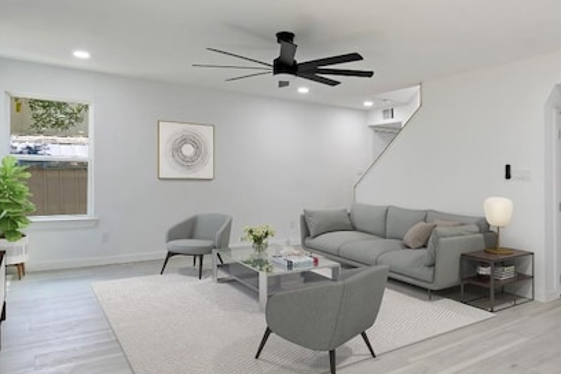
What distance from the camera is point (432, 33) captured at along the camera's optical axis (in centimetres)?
370

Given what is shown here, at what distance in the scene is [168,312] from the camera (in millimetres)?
3991

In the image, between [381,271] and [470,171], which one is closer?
[381,271]

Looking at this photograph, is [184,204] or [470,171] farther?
[184,204]

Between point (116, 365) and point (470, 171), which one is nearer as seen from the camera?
point (116, 365)

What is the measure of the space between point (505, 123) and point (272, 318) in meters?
3.61

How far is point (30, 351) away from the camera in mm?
3249

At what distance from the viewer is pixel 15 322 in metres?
3.82

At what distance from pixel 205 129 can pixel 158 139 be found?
750 millimetres

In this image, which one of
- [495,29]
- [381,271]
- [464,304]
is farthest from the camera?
[464,304]

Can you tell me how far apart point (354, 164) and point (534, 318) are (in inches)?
196

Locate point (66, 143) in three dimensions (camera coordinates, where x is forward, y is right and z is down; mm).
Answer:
(5826, -2889, -598)

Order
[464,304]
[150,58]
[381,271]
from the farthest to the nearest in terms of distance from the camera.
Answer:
[150,58] > [464,304] > [381,271]

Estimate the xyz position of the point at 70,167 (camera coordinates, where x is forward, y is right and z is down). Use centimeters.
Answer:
(585, -284, -28)

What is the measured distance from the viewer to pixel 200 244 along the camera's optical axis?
5.16 metres

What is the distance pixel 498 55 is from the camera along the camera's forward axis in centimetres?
428

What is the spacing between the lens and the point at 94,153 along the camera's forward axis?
5886mm

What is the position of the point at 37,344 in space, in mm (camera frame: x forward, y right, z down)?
(3369, -1860, 1209)

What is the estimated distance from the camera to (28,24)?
389cm

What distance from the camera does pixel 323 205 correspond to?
8.01 metres

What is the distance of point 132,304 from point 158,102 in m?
3.17

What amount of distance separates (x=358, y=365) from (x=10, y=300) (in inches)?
142

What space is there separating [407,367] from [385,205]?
11.9 ft
